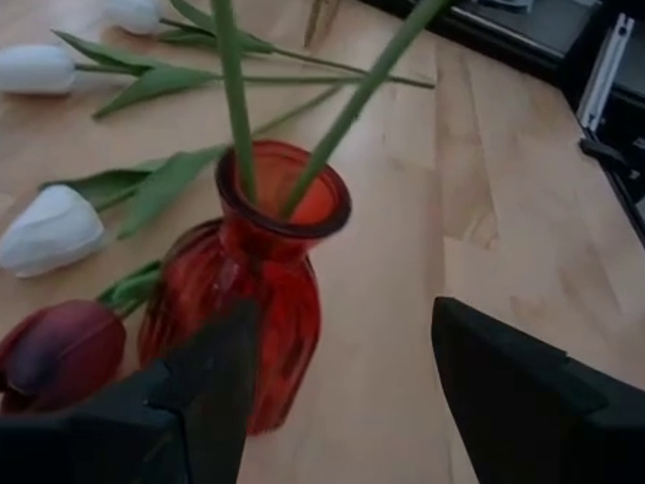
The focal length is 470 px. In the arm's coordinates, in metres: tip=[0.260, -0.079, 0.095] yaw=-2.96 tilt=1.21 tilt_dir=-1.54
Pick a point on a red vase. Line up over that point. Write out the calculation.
Red vase: at (254, 278)
Going straight down, the gripper lands at: (233, 483)
Offset right in the picture: about -0.019 m, ignoring height (the point only appears right of the landing spot because of the viewpoint)
Offset up in the picture: about 0.027 m
Picture right, in the arm's axes = (cos(yaw), sin(yaw)) = (cos(-2.96), sin(-2.96)) = (-0.984, -0.181)
Picture up, in the arm's axes = (-sin(yaw), cos(yaw)) = (0.181, -0.984)
Move = offset right * picture right + offset up * picture up = -0.019 * (-0.984, -0.181) + 0.027 * (0.181, -0.984) = (0.024, -0.023) m
New position = tip + move = (0.260, -0.079) + (0.024, -0.023) = (0.284, -0.102) m
Length of the move = sqrt(0.024^2 + (-0.023)^2) = 0.033 m
Lined up before moving (within 0.02 m)? 0.033 >= 0.02, so no
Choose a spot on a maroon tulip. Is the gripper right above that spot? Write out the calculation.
Maroon tulip: at (58, 355)
Going straight down, the gripper lands at: (233, 483)
Offset right in the picture: about -0.070 m
Offset up in the picture: about 0.020 m
Picture right, in the arm's axes = (cos(yaw), sin(yaw)) = (cos(-2.96), sin(-2.96)) = (-0.984, -0.181)
Picture up, in the arm's axes = (-sin(yaw), cos(yaw)) = (0.181, -0.984)
Move = offset right * picture right + offset up * picture up = -0.070 * (-0.984, -0.181) + 0.020 * (0.181, -0.984) = (0.073, -0.007) m
New position = tip + move = (0.260, -0.079) + (0.073, -0.007) = (0.333, -0.086) m
Length of the move = sqrt(0.073^2 + (-0.007)^2) = 0.073 m
Lined up (within 0.02 m)? 0.073 >= 0.02, so no
